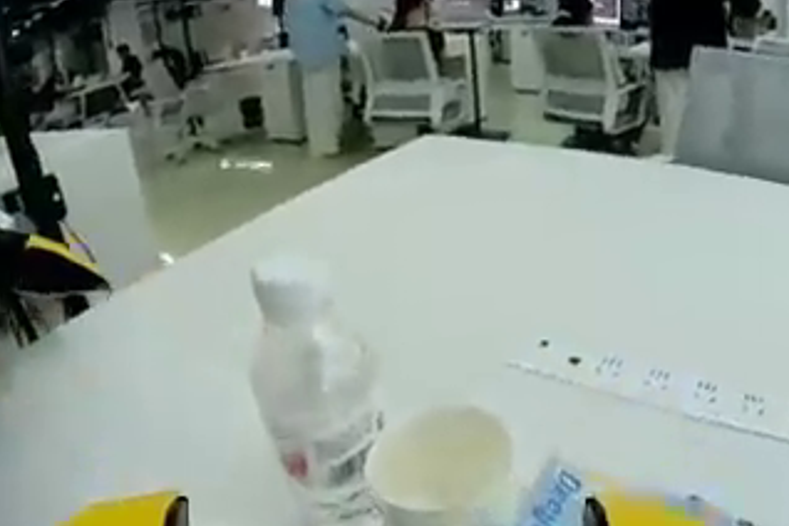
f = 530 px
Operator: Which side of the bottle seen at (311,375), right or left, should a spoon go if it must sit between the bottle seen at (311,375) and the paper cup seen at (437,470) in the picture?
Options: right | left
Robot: right
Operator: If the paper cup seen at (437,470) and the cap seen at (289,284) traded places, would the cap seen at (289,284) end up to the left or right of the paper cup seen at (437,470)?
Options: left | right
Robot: right
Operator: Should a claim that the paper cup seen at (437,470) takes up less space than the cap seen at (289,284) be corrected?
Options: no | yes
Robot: yes
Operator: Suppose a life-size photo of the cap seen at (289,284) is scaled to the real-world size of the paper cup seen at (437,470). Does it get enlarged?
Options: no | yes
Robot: yes
